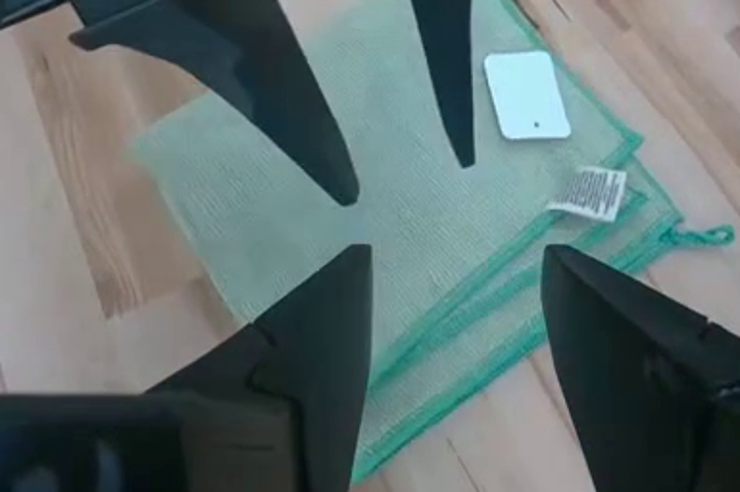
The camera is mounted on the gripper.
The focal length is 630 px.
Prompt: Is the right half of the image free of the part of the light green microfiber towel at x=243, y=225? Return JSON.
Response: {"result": "yes"}

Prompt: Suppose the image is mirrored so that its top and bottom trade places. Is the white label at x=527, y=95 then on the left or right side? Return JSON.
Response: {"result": "right"}

